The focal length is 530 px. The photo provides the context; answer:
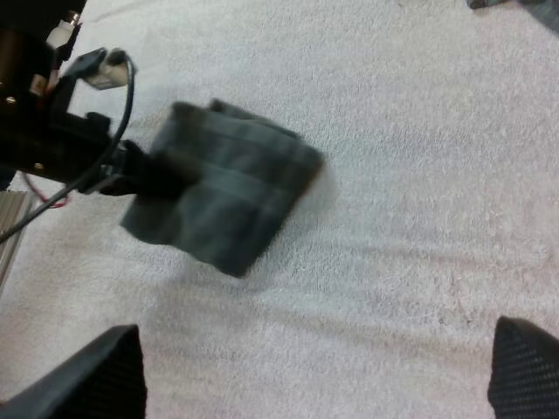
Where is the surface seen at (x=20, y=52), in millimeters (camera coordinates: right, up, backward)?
(-203, 127, -411)

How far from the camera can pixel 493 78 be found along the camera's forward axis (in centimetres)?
44.2

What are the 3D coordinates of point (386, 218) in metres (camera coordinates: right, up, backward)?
(0.085, -0.001, -0.447)

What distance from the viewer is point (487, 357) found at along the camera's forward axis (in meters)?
0.37

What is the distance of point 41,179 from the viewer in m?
0.74

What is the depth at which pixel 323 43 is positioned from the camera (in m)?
0.56

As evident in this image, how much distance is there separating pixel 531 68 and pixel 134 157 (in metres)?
0.35

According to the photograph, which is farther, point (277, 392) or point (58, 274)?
point (58, 274)

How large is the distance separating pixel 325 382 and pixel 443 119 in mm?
240

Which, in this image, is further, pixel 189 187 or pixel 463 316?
pixel 189 187

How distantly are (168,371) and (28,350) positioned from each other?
0.21 meters

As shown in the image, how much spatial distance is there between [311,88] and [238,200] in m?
0.14

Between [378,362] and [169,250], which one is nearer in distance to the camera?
[378,362]

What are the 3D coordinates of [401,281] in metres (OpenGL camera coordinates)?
(0.091, -0.051, -0.422)

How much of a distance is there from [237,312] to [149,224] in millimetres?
143

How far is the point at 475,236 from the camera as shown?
40.6 centimetres

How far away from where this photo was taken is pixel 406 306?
1.355 ft

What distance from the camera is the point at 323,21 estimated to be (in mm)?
573

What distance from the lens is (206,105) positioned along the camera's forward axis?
2.041 ft

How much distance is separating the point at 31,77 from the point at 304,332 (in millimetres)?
298

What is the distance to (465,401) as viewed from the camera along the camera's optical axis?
37.3 centimetres
